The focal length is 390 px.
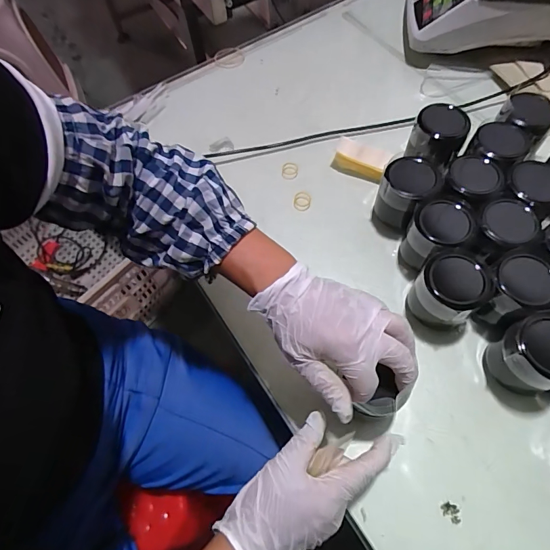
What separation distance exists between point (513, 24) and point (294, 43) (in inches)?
13.46

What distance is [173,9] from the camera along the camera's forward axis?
6.240 ft

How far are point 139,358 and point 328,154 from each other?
14.78 inches

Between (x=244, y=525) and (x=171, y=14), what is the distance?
223.0cm

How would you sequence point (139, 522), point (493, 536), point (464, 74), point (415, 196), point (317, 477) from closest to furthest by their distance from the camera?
point (317, 477)
point (493, 536)
point (415, 196)
point (139, 522)
point (464, 74)

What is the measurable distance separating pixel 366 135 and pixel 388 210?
5.83 inches

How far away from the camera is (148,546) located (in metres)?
0.497

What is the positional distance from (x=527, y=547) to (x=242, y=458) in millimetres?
291

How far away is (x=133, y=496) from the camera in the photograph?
0.514 meters

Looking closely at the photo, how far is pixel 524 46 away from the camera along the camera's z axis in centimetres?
60.7

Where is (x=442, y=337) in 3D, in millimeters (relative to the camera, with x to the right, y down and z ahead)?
(188, 70, 439)

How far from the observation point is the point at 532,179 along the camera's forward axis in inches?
17.59

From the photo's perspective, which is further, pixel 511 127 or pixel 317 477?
pixel 511 127

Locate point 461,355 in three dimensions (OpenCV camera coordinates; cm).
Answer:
(20.5, 8.8, 43.2)

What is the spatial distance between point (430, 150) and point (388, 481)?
1.264 ft

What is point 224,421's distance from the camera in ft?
1.566

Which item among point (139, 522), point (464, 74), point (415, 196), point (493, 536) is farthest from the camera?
point (464, 74)

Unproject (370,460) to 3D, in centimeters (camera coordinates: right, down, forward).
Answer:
(7.5, 14.6, 30.9)

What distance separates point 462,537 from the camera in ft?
1.179

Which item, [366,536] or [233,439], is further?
[233,439]

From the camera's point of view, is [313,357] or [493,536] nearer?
[313,357]

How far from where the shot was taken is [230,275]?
1.099ft

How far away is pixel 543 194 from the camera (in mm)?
437
